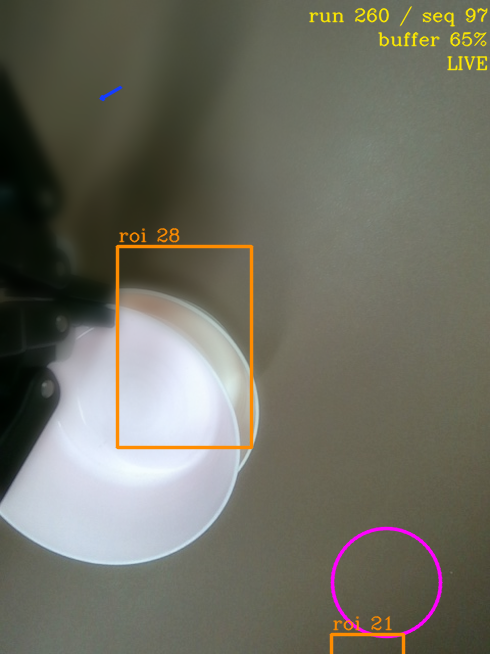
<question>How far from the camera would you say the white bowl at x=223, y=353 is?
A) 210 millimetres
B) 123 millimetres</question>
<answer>A</answer>
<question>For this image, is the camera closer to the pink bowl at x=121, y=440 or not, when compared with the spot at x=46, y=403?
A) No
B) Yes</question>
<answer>A</answer>
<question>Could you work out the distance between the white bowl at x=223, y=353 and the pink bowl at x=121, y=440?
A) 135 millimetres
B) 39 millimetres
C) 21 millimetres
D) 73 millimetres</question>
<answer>D</answer>
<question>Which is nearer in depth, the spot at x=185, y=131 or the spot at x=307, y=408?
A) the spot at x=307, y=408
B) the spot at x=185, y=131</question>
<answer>B</answer>
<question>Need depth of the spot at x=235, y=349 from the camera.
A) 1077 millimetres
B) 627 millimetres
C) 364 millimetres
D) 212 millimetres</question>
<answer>D</answer>
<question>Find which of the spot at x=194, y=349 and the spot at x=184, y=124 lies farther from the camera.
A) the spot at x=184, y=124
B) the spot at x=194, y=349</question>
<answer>A</answer>
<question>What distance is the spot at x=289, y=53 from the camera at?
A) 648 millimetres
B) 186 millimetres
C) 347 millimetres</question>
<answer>B</answer>
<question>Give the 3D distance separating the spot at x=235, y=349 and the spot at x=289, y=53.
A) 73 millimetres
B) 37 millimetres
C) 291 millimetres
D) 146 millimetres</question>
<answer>D</answer>
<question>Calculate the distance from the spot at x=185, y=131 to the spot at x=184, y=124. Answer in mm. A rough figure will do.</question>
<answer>3 millimetres</answer>
